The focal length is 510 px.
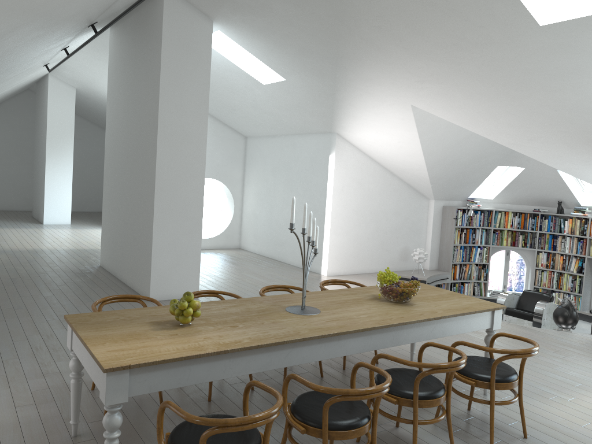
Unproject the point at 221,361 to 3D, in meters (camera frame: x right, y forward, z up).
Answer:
(-0.42, 2.92, -0.88)

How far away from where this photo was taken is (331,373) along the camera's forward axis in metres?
4.73

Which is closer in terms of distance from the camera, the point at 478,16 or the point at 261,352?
the point at 261,352

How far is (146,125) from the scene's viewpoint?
7.09 m

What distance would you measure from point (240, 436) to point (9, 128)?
57.9 ft

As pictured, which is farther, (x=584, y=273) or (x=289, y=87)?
(x=584, y=273)

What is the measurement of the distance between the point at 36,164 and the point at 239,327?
14.5m

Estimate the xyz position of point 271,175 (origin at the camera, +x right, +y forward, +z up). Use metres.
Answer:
(-0.53, 11.03, 0.67)

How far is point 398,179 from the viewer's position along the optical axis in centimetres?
1021

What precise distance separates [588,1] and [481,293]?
25.5ft

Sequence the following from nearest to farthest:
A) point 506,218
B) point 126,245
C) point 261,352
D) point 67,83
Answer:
point 261,352
point 126,245
point 506,218
point 67,83

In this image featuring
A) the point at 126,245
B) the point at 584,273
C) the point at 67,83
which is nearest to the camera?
the point at 126,245

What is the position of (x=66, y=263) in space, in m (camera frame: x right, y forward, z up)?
(-4.05, 9.04, -1.00)

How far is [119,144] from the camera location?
26.8 ft

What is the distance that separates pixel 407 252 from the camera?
34.6 feet

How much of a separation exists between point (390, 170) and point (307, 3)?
16.1 ft

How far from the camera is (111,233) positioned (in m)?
8.44

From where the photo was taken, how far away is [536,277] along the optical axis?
10.7m

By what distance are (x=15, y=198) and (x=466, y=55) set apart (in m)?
16.5

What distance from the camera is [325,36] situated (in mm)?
6192

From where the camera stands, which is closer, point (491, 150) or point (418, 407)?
point (418, 407)

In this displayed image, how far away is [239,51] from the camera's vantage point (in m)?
8.15

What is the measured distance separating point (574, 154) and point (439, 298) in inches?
130
